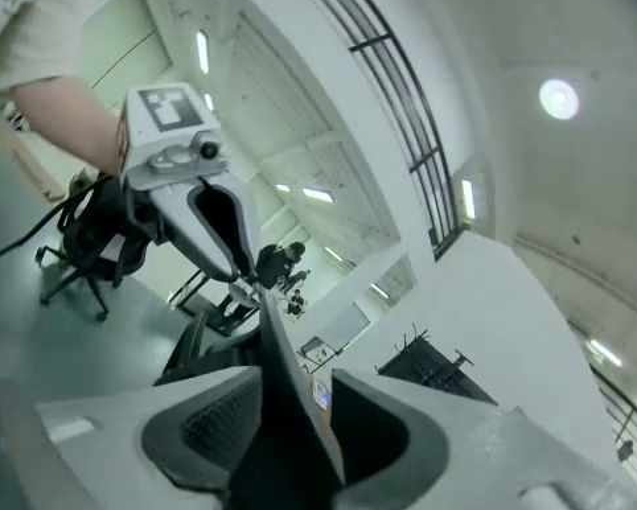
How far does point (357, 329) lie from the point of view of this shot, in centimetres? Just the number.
355.4
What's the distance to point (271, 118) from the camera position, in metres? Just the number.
3.007
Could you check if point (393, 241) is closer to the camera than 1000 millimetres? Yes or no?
no
